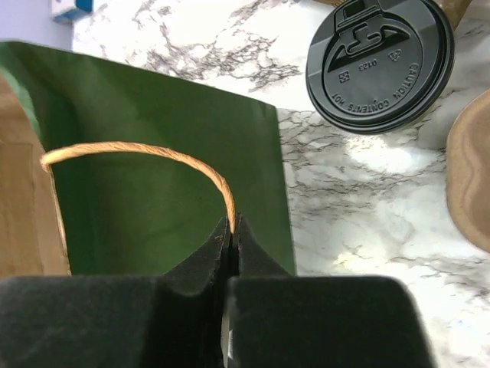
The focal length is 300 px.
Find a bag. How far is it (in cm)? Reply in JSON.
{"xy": [138, 212], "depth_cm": 18.2}
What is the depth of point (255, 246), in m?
0.10
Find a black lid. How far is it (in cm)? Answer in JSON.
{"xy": [380, 63], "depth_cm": 18.2}
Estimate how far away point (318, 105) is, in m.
0.21
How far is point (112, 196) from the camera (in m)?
0.17
